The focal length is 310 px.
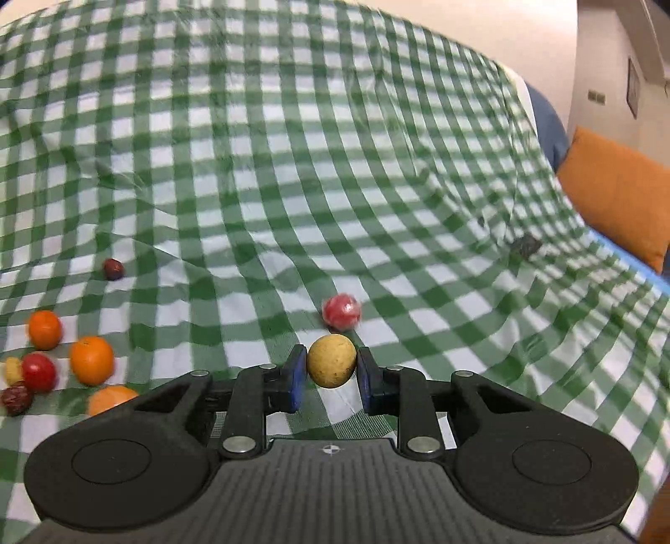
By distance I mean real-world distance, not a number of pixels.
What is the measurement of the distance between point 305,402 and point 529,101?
1089 mm

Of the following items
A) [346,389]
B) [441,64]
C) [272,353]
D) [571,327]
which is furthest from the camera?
[441,64]

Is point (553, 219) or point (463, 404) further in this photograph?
point (553, 219)

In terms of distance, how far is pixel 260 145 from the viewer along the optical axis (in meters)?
0.431

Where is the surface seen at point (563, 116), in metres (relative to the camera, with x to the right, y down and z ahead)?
(1.229, -0.870, 1.160)

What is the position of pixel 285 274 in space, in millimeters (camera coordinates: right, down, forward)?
(-48, -5, 315)

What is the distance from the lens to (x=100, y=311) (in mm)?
227

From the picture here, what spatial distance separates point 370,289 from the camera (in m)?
0.313

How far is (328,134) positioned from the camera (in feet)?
1.547

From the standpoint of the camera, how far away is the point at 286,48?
426mm

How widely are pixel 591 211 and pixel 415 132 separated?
2.451ft

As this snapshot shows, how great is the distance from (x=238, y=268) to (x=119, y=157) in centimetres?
26.7

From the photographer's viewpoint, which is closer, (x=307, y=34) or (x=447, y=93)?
(x=307, y=34)

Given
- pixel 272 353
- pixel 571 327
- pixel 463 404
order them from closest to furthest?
pixel 463 404
pixel 272 353
pixel 571 327

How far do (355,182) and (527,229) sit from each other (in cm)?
38.4

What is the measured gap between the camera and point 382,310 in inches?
11.40

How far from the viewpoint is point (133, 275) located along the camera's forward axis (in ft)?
0.914

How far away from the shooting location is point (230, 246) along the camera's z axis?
34.3cm

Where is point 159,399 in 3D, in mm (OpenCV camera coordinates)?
(-49, 34, 74)

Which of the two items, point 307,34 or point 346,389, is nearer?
point 346,389

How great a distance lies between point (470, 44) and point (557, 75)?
0.727 metres

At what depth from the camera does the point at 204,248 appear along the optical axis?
13.18 inches

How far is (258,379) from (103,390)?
13.6 centimetres
